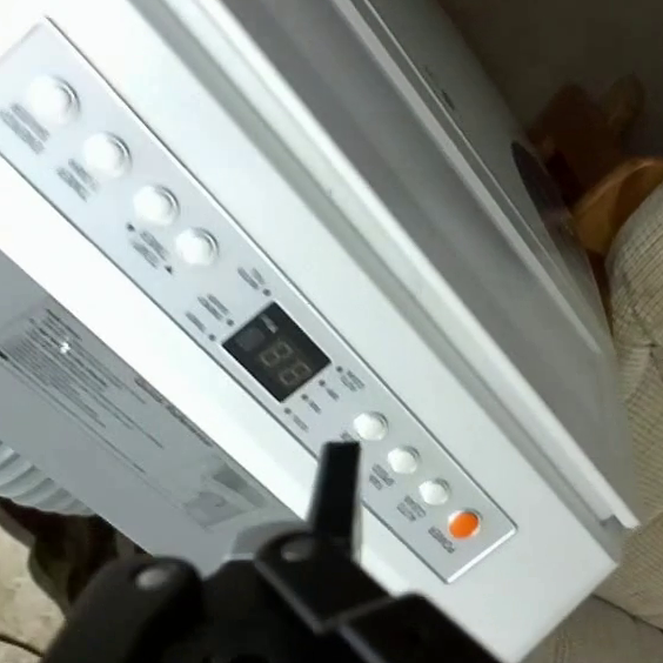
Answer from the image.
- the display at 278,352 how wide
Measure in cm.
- about 3.7 centimetres
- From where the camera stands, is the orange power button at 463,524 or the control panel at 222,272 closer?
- the control panel
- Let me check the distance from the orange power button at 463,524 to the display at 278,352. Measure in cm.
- about 13.4 centimetres
